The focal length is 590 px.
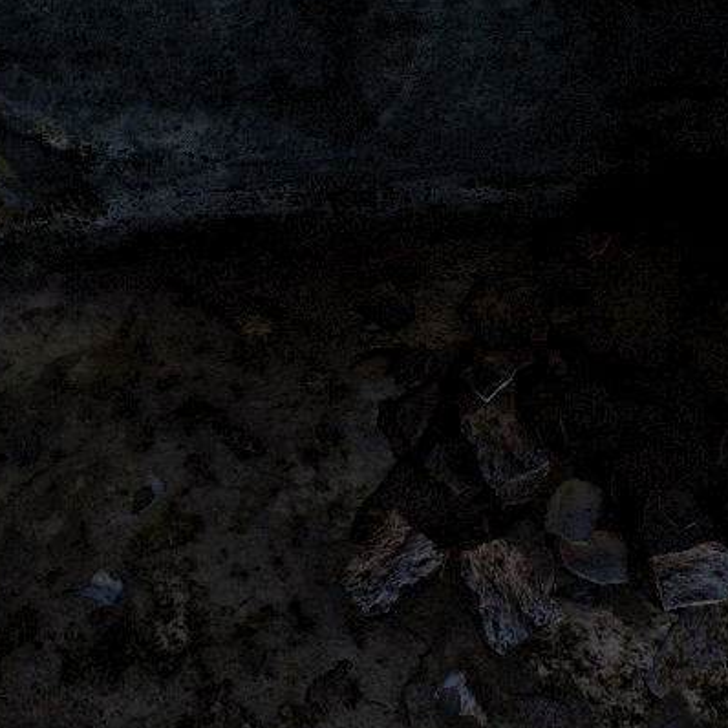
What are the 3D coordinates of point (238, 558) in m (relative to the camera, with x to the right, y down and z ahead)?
(-0.50, 0.79, 2.48)

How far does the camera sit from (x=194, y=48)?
256cm

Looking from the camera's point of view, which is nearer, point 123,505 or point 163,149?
point 123,505

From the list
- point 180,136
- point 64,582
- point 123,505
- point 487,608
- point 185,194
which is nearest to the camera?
point 487,608

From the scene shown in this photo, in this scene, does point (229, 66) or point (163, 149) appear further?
point (163, 149)

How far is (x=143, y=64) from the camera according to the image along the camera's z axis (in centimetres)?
263

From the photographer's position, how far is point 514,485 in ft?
8.06

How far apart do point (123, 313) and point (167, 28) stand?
1556 mm

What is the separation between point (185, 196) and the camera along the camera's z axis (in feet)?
10.5

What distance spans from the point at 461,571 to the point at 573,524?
1.51 ft

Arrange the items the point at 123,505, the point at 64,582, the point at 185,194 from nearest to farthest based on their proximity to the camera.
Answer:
the point at 64,582
the point at 123,505
the point at 185,194

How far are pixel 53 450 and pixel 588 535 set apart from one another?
2.44m

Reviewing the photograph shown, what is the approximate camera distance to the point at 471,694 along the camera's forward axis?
6.74ft

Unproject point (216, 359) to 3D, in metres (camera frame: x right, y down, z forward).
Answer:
(-0.75, -0.03, 3.12)

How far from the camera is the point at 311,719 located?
2.11m

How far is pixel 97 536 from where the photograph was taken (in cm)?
265

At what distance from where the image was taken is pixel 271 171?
3.06 metres

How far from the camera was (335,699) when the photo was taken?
212 cm

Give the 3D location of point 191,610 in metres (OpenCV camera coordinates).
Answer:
(-0.66, 0.95, 2.40)

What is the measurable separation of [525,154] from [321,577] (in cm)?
223

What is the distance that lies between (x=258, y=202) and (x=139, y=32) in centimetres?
96

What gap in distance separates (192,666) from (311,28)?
258 centimetres

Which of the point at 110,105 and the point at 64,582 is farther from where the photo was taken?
the point at 110,105
